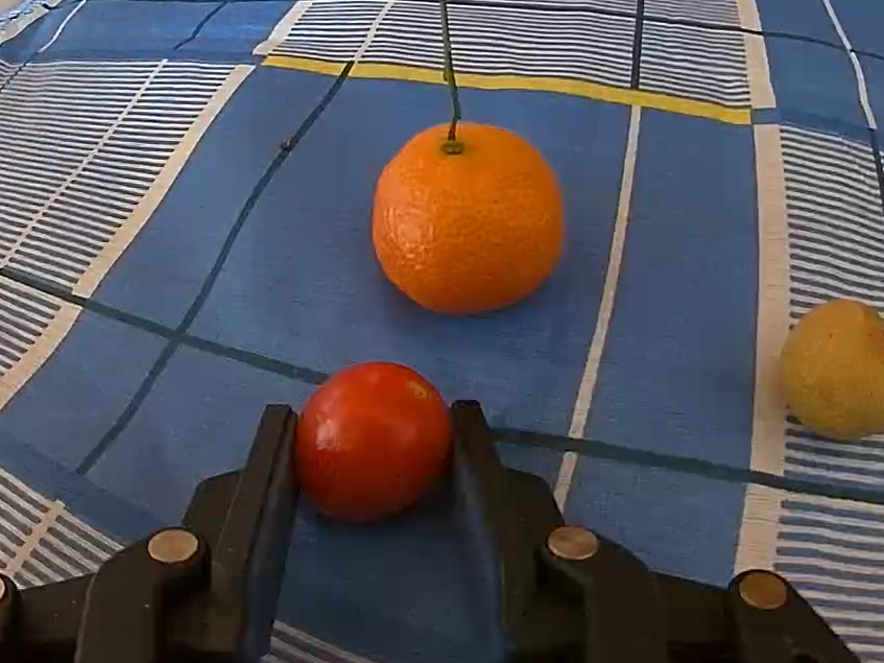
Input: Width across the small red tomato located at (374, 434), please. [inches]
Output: Approximately 1.1 in
